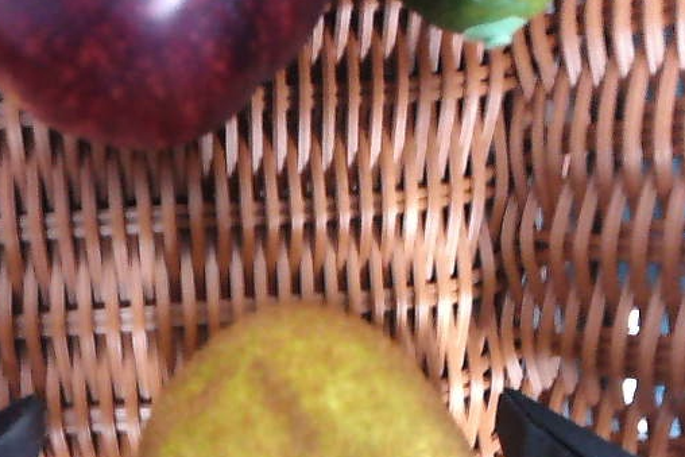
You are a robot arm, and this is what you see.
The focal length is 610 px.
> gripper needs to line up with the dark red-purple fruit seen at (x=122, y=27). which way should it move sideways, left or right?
left
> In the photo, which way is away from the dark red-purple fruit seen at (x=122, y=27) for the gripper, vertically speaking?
down
